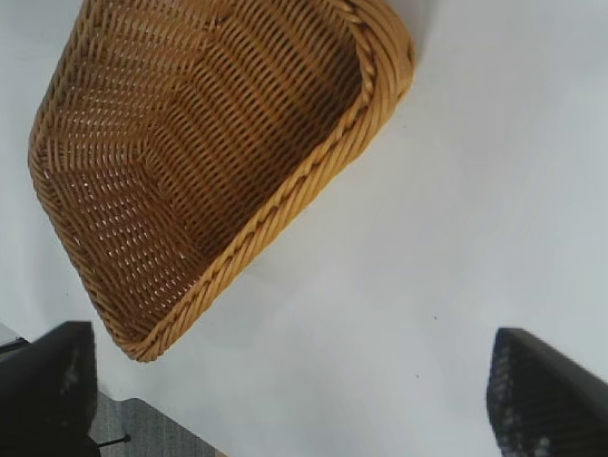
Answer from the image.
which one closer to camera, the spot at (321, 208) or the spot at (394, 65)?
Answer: It looks like the spot at (394, 65) is nearer.
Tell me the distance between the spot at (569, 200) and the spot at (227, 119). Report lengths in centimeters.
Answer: Close to 21.2 cm.
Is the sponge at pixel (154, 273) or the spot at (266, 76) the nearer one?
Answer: I can't find the sponge in this picture.
